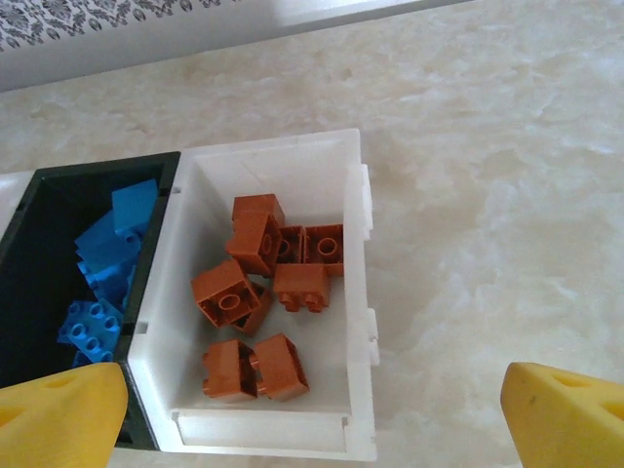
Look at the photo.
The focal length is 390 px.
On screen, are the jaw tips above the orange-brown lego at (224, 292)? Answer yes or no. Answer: no
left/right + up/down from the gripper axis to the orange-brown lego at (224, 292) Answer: 2.1 in left, 2.3 in down
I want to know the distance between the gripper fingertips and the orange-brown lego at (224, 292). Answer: 5.8 in
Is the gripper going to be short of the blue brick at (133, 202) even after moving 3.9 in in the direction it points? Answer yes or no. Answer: yes
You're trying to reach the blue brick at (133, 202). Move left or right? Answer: left
